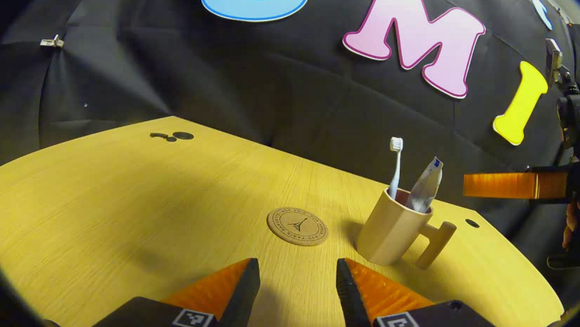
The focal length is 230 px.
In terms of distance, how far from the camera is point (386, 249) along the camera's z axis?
24.8 cm

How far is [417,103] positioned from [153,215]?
0.583 meters

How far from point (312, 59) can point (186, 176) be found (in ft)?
1.262

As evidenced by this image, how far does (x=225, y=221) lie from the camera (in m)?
0.274

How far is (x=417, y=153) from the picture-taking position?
21.06 inches

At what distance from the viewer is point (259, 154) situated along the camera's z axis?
0.535 meters

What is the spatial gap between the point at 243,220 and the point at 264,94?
0.367 m

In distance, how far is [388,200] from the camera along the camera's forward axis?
246 millimetres

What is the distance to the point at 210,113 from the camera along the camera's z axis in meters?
0.576

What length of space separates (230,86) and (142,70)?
10.98 inches

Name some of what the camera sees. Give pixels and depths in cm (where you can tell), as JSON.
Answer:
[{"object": "toothpaste tube", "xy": [424, 184], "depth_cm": 23.1}, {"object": "tan cup", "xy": [391, 233], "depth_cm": 24.0}, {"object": "wooden bench", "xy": [134, 206], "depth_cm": 23.5}, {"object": "round brown coaster", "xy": [297, 226], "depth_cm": 30.3}, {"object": "white toothbrush", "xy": [395, 182]}]

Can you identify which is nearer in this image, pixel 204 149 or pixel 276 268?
pixel 276 268

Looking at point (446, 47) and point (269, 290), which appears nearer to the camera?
point (269, 290)

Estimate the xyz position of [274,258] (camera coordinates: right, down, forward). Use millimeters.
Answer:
(-19, 122, 235)

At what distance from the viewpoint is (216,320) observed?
7.1cm

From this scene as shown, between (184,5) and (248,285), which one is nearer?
(248,285)

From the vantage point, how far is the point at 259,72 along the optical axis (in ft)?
1.626

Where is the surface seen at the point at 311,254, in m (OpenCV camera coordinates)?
(0.025, 0.126, 0.256)
